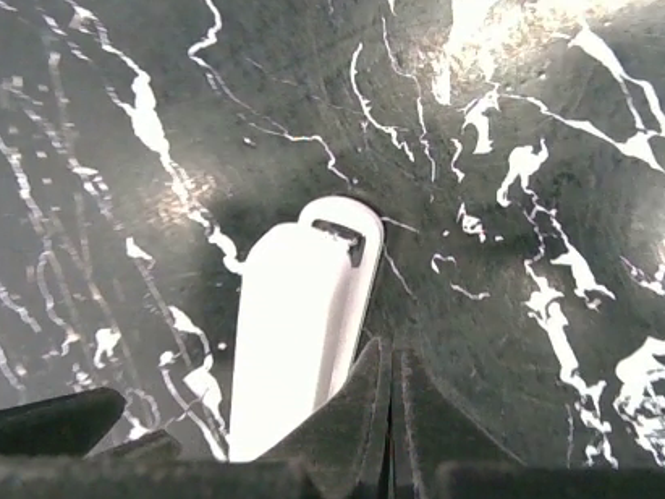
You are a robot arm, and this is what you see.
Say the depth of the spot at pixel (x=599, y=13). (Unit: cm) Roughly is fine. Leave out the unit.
18
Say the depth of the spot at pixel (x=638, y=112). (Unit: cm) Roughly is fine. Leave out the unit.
18
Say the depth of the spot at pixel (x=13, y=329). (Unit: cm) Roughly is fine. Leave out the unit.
30
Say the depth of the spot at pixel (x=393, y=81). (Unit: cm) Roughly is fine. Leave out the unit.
20
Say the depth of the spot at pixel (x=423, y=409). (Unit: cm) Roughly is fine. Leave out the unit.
10
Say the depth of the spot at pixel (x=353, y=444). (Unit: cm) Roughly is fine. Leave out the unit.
9
